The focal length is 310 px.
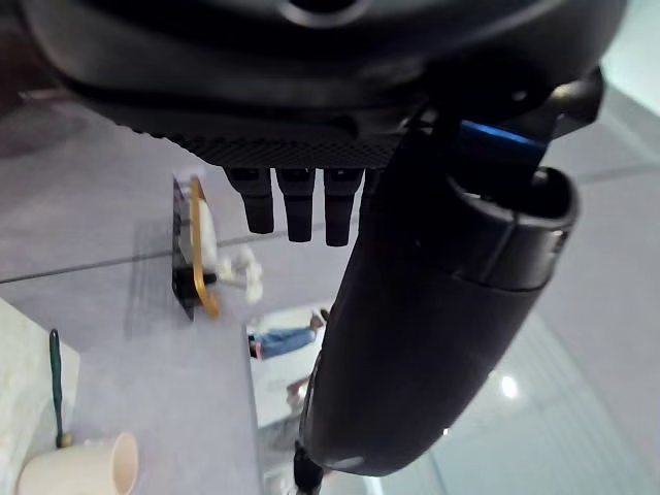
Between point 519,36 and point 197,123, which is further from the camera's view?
point 197,123

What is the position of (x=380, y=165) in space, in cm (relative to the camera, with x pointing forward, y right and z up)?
(8.6, 1.0, 2.6)

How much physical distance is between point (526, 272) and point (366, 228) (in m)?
0.030

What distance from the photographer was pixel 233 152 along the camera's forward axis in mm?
83

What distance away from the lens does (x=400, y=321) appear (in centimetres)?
6.3

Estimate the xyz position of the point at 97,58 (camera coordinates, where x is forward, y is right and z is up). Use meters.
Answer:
(0.047, -0.038, 0.031)

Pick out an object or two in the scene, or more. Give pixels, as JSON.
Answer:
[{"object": "wall shelf", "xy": [196, 259]}]

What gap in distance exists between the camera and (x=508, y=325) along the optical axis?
0.058 meters

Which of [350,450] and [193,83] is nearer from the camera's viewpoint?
[193,83]

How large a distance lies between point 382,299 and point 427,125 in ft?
0.111

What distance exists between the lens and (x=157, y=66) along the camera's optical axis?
0.048 metres

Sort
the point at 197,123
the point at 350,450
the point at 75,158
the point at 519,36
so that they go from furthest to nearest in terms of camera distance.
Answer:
the point at 75,158
the point at 350,450
the point at 197,123
the point at 519,36

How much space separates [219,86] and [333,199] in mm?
95

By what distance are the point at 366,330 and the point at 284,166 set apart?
55 mm

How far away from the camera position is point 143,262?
0.718 m

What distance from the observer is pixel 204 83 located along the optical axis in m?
0.051

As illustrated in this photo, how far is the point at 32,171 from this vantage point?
0.847 m

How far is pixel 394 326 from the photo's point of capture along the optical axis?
0.064 m
